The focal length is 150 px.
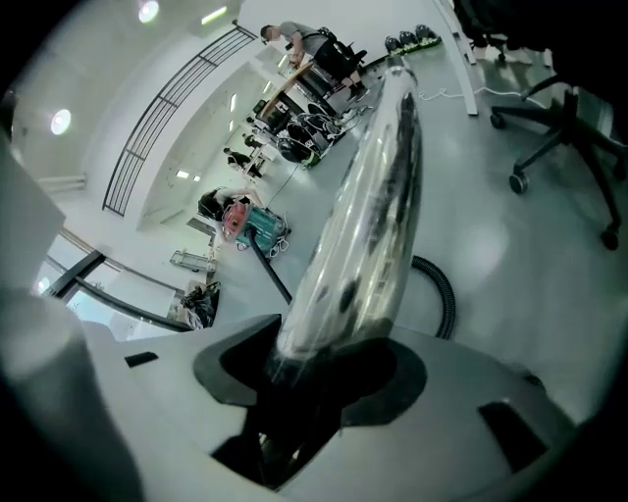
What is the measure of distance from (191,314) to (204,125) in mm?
5133

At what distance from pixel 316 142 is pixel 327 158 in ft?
0.648

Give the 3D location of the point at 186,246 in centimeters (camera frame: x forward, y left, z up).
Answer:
(362.6, 359.3, -2.2)

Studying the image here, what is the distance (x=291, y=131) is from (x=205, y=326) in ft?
9.125

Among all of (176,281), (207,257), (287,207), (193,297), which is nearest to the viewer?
(287,207)

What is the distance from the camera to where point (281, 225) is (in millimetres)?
1171

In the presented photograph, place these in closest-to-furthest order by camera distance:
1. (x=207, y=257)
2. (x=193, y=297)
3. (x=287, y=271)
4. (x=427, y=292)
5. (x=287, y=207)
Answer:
(x=427, y=292) → (x=287, y=271) → (x=287, y=207) → (x=193, y=297) → (x=207, y=257)

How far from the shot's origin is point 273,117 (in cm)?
267.8

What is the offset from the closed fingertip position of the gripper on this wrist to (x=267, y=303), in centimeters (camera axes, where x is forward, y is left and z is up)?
(90.6, 29.8, -36.4)

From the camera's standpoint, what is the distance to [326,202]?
975 millimetres

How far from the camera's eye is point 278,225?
1.165 m

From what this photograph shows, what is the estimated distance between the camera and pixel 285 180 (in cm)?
192.5

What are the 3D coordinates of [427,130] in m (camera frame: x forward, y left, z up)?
(0.564, -0.651, 0.637)

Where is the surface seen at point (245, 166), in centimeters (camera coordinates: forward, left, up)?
(385.5, 186.9, 234.2)

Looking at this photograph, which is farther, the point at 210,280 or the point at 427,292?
the point at 210,280

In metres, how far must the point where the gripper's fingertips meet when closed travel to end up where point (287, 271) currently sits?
0.884

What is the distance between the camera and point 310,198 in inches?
45.90

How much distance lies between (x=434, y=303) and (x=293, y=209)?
120.0 centimetres

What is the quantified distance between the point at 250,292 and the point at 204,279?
9.155 feet

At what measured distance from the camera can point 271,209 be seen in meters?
1.797

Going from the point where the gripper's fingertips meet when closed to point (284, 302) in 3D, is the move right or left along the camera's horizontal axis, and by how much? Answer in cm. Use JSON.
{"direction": "left", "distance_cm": 15.1}

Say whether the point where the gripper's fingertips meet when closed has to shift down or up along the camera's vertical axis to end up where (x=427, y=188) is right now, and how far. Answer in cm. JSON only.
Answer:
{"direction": "up", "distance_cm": 28.7}

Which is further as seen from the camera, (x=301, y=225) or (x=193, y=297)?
(x=193, y=297)

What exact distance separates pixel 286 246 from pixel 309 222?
267 mm

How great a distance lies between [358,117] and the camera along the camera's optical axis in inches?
47.06

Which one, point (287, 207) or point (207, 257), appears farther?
point (207, 257)

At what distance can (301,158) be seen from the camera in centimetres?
130.8
